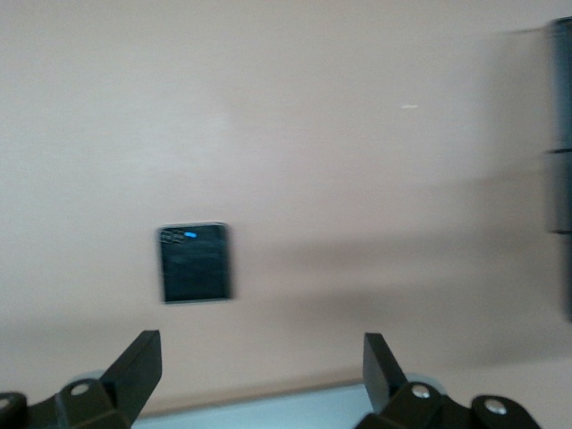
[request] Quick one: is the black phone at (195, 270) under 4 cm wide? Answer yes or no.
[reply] no
